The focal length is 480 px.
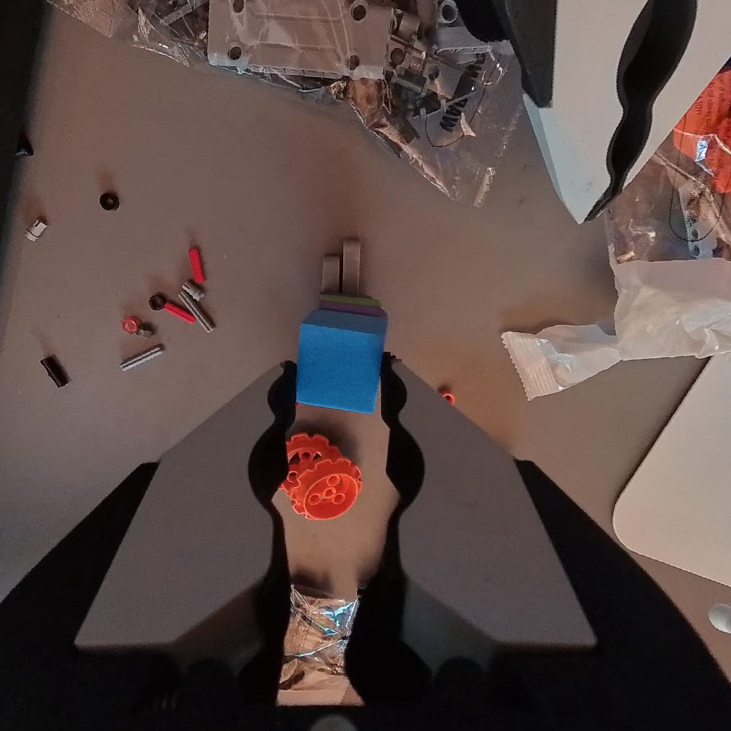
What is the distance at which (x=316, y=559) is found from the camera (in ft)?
0.93

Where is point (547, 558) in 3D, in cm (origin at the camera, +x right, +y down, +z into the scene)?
(2.8, 3.0, 7.3)

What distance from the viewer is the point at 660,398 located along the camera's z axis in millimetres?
272

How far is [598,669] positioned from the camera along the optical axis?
59 millimetres

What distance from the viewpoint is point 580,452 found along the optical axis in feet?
0.91

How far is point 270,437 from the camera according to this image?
0.10 m

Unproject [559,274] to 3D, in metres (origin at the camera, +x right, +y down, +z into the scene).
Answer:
(0.095, -0.043, 0.253)

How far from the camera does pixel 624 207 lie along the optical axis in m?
0.23

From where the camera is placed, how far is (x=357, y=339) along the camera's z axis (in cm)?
14.1

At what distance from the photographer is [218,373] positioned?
0.830 ft

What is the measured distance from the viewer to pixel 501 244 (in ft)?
0.81

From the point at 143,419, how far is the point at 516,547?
0.23m

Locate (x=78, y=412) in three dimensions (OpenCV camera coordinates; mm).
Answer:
(-156, 27, 252)
